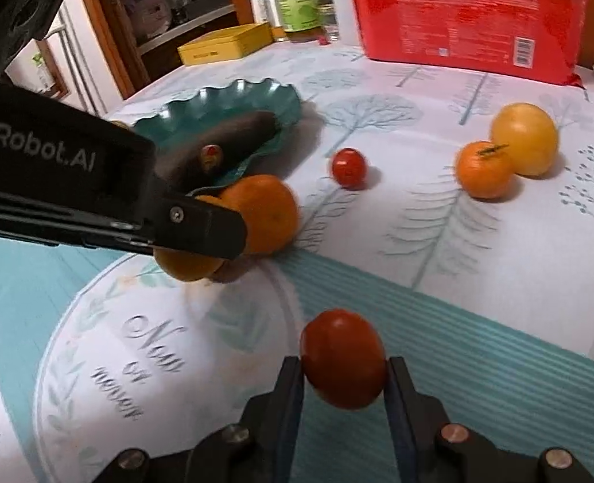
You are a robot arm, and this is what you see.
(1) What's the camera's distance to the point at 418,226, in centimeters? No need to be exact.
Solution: Around 20 cm.
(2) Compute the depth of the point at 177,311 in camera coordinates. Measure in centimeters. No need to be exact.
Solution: Around 20 cm.
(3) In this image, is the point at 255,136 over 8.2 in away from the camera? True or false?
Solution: True.
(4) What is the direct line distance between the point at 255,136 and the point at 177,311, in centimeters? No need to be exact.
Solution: Around 16 cm.
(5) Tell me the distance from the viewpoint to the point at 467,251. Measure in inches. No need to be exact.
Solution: Around 7 in.
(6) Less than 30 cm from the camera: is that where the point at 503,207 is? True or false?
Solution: True.
